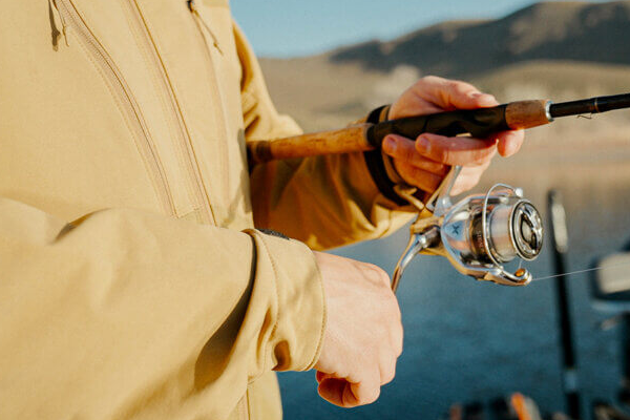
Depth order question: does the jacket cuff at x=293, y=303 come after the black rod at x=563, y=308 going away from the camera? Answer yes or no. no
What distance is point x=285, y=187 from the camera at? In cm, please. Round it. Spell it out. one hundred centimetres
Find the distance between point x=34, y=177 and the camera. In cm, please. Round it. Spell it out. sixty centimetres
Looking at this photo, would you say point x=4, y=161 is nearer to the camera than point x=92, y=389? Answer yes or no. no
